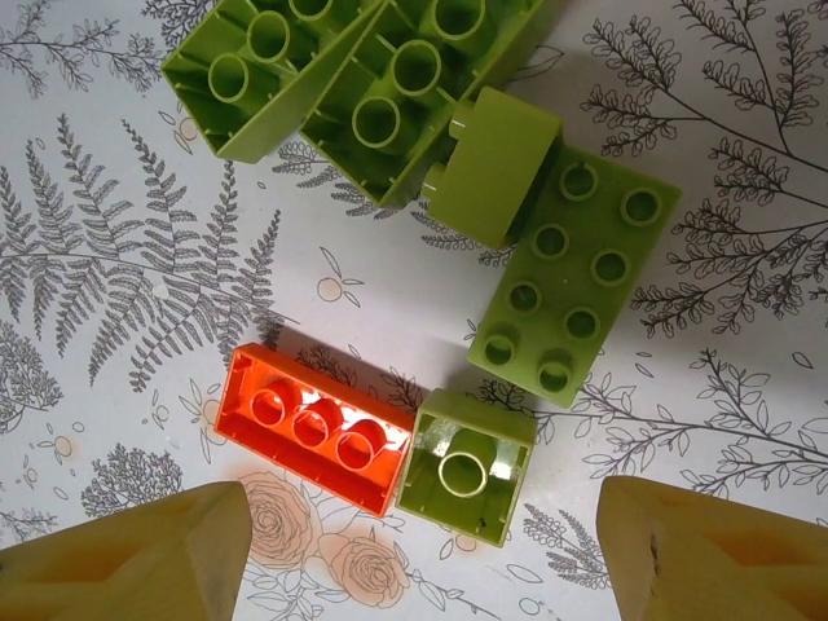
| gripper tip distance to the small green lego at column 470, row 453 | 4.3 centimetres |
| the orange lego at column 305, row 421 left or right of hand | Left |
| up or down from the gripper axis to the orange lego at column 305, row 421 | Down |
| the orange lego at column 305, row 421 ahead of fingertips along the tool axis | 6.4 centimetres |
